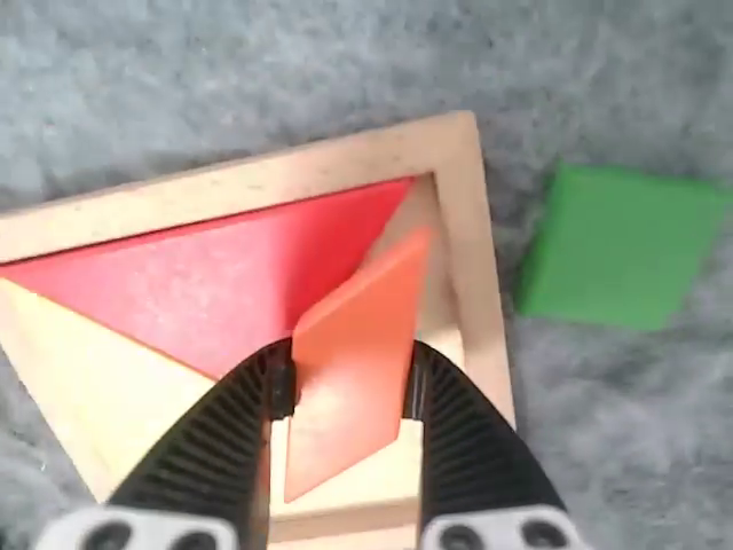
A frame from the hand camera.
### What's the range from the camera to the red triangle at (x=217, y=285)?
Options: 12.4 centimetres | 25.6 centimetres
12.4 centimetres

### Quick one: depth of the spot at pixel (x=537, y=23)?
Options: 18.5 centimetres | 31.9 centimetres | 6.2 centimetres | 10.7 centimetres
10.7 centimetres

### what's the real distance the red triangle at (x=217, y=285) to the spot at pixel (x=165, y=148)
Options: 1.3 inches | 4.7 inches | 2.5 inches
1.3 inches

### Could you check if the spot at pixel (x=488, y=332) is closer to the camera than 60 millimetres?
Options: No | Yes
No

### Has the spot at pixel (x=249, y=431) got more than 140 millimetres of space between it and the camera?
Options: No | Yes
No

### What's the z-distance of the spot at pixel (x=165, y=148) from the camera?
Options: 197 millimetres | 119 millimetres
119 millimetres

